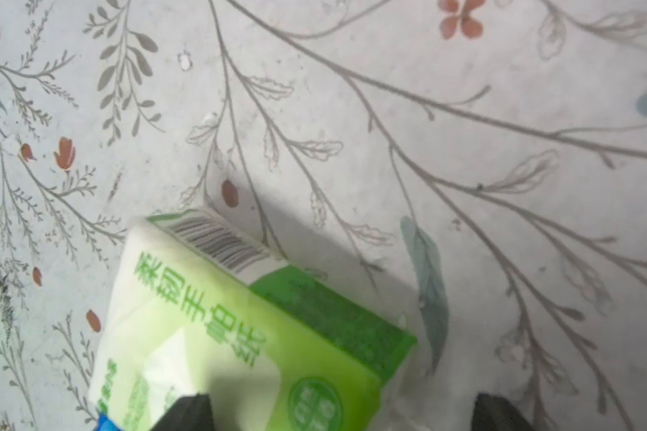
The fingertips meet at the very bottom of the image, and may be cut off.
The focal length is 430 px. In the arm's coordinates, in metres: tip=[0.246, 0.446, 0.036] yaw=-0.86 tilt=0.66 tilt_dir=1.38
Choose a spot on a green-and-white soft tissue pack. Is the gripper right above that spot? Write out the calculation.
Green-and-white soft tissue pack: pixel (252, 368)
Going straight down, the gripper lands at: (342, 423)
Error right in the picture ≈ -0.016 m
Error up in the picture ≈ 0.012 m
Picture right, in the arm's axes = (cos(yaw), sin(yaw)) = (cos(-0.86), sin(-0.86)) = (0.652, -0.758)
Picture up, in the arm's axes = (-sin(yaw), cos(yaw)) = (0.758, 0.652)
Move = error right × picture right + error up × picture up = -0.016 × (0.652, -0.758) + 0.012 × (0.758, 0.652) = (-0.001, 0.020) m
New position = tip + move = (0.246, 0.446) + (-0.001, 0.020) = (0.245, 0.466) m
Distance to move = √((-0.001)² + 0.020²) = 0.02002 m
Lined up (within 0.02 m)? 0.02002 ≥ 0.02, so no
